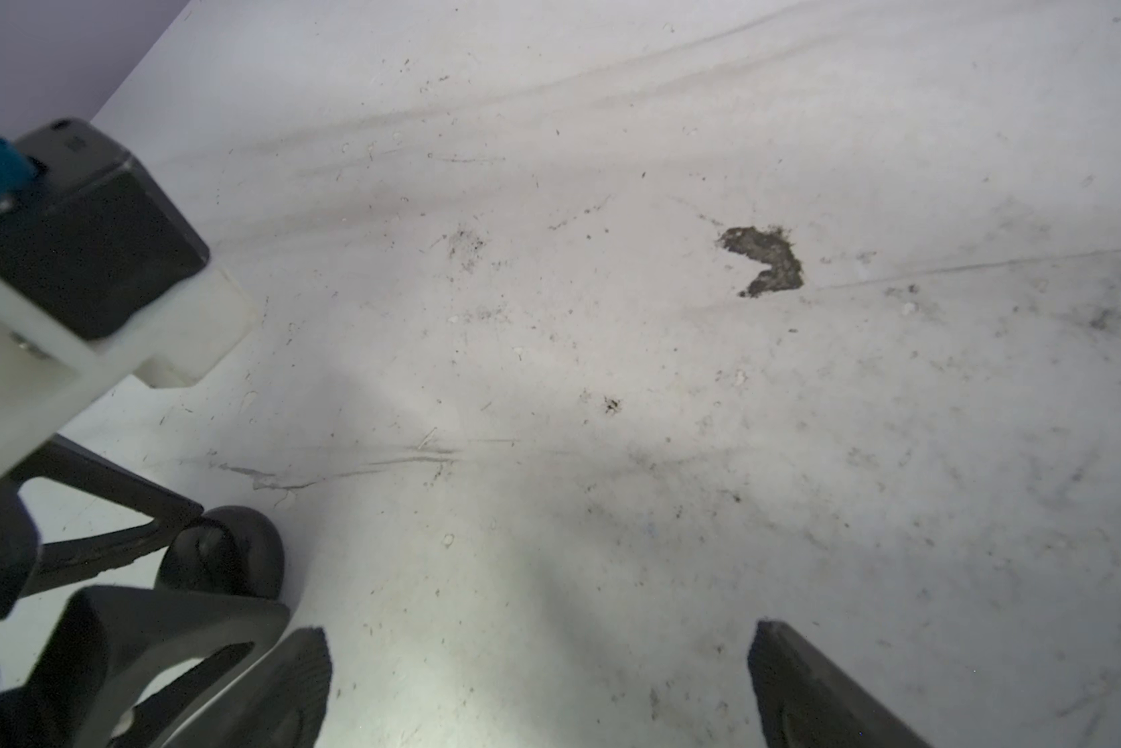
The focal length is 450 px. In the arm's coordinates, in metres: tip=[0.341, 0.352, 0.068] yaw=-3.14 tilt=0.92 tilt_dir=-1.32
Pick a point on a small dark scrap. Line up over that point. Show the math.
Small dark scrap: pixel (767, 246)
Going straight down, the gripper lands at: (584, 639)
Gap right in the picture ≈ 0.072 m
Gap up in the picture ≈ 0.119 m
Picture right, in the arm's axes = (cos(yaw), sin(yaw)) = (cos(-3.14), sin(-3.14)) = (-1.000, -0.002)
Picture up, in the arm's axes = (-sin(yaw), cos(yaw)) = (0.002, -1.000)
Move = gap right · picture right + gap up · picture up = 0.072 · (-1.000, -0.002) + 0.119 · (0.002, -1.000) = (-0.072, -0.119) m
Goal = tip + move = (0.341, 0.352) + (-0.072, -0.119) = (0.269, 0.233) m
Length of the move = √((-0.072)² + (-0.119)²) = 0.139 m
Already lined up (within 0.02 m)? 0.139 ≥ 0.02, so no
